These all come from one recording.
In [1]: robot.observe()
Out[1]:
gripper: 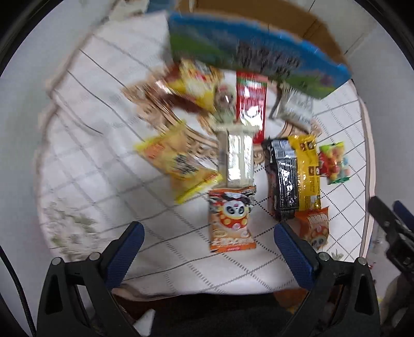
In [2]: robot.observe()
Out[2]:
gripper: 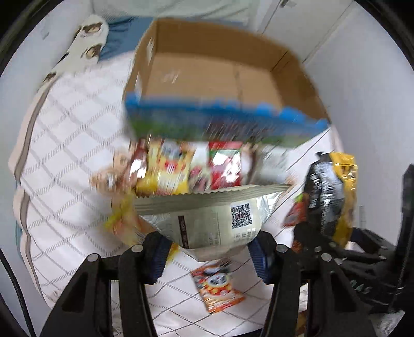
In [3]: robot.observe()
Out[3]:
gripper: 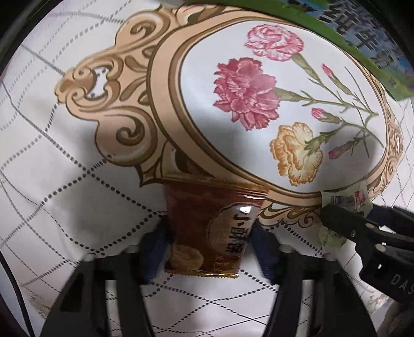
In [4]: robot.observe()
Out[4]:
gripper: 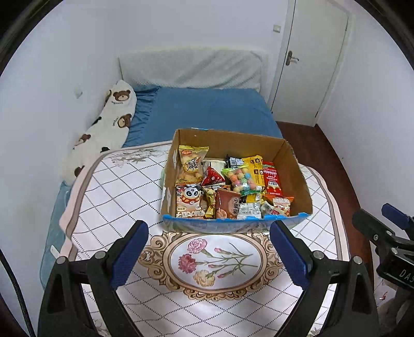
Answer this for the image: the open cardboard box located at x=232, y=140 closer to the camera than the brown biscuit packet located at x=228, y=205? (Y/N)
N
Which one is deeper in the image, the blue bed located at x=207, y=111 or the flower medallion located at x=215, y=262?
the blue bed
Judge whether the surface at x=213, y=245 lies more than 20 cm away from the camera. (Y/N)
Y
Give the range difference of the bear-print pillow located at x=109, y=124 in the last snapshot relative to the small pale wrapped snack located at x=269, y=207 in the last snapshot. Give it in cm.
roughly 63.4 cm
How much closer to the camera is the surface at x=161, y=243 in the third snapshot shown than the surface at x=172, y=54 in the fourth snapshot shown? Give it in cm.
94.4 cm
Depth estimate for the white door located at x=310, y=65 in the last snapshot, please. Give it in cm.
roughly 107.7 cm
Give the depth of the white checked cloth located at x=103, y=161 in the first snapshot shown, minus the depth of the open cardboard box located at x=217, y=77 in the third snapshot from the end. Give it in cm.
-9.5 cm
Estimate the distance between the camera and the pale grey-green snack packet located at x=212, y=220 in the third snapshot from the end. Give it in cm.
roughly 8.6 cm
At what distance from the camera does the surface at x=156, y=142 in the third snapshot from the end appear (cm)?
roughly 22.5 cm
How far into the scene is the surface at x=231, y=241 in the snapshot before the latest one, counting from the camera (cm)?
roughly 10.2 cm
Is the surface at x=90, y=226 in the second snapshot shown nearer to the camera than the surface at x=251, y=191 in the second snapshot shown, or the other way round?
the surface at x=251, y=191 in the second snapshot shown
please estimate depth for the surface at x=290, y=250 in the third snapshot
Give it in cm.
roughly 7.4 cm
